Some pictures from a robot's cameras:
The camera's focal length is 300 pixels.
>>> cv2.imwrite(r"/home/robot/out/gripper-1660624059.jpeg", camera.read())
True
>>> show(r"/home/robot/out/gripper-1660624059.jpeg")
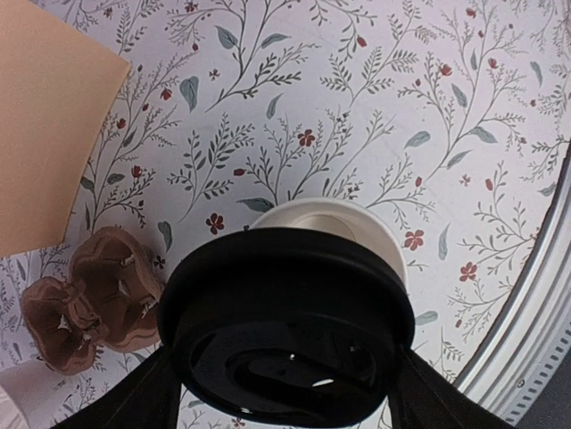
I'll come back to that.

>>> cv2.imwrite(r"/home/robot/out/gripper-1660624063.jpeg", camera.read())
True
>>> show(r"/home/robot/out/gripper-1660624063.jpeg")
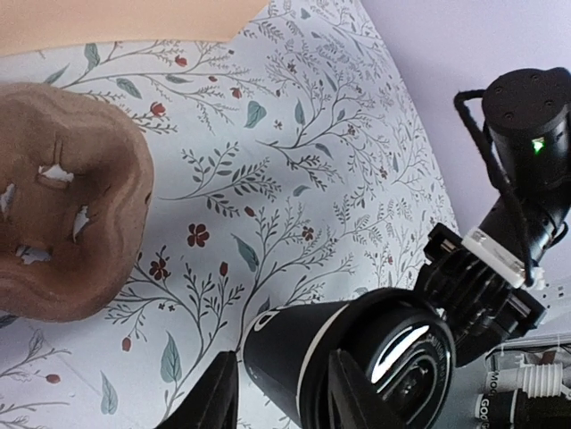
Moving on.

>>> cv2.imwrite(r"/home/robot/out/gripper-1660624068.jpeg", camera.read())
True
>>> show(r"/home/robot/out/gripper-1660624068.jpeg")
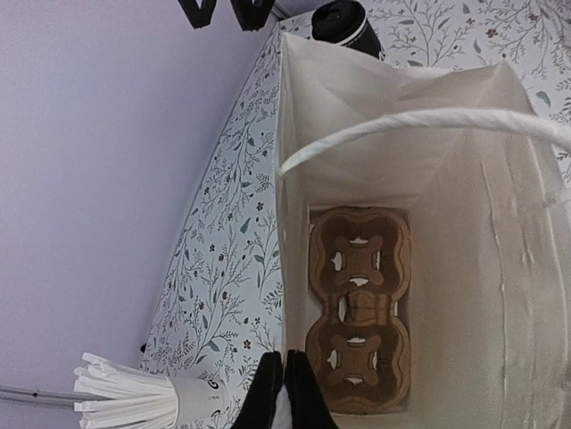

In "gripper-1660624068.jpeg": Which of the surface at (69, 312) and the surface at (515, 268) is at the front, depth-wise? The surface at (515, 268)
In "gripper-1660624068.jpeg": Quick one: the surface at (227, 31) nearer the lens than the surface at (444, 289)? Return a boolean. False
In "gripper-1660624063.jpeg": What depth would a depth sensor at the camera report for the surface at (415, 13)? 522 mm
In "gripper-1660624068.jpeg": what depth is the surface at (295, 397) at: 66 mm
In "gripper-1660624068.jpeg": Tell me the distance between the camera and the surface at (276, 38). 688 mm
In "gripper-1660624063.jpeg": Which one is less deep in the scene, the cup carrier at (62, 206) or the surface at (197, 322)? The cup carrier at (62, 206)
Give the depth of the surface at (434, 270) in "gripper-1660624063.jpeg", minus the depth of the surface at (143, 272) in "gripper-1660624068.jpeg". -490 mm
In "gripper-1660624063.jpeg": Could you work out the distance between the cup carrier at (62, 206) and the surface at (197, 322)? 109 mm
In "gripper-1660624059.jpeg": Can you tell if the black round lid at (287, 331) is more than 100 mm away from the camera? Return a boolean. False
